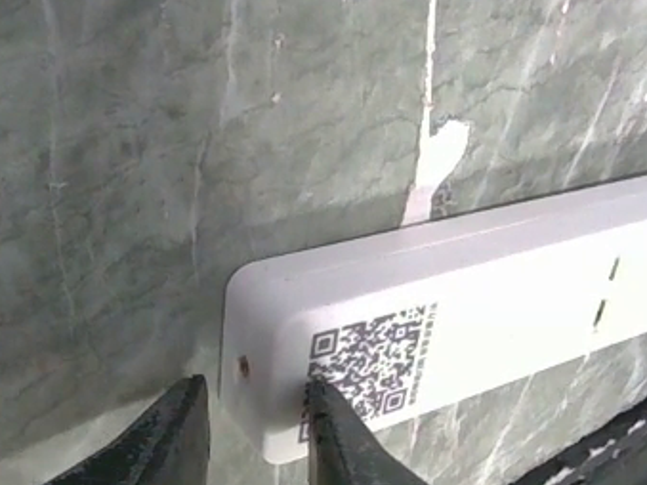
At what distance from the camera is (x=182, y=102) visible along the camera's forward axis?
0.421 feet

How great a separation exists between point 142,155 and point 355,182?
45 mm

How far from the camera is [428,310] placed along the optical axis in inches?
6.11

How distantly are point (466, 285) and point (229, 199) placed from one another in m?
0.049

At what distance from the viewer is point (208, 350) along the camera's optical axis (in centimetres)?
15.5

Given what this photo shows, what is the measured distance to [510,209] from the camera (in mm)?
182

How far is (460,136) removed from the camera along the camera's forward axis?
16.9cm

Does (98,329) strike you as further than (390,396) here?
No

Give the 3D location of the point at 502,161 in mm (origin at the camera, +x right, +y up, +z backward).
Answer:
(38, 17, -181)

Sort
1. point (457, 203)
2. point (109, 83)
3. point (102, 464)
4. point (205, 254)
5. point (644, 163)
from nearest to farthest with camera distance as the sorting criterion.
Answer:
point (102, 464) → point (109, 83) → point (205, 254) → point (457, 203) → point (644, 163)

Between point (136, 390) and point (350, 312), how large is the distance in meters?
0.042

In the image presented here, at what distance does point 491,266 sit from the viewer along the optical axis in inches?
6.32

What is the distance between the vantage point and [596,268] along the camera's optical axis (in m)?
0.181

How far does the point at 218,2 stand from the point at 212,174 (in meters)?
0.028

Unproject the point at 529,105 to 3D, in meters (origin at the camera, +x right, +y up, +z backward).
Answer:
(0.043, 0.029, -0.178)

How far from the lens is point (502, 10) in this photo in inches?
6.32

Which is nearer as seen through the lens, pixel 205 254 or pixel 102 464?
pixel 102 464

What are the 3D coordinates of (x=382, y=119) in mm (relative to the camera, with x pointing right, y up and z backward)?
(11, 22, -155)

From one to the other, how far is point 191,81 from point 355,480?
6.6 cm

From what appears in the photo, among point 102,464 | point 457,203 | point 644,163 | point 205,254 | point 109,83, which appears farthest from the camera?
point 644,163

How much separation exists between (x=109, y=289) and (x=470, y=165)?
0.265 feet

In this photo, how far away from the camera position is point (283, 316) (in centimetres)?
13.7

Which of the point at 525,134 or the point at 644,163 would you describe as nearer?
the point at 525,134
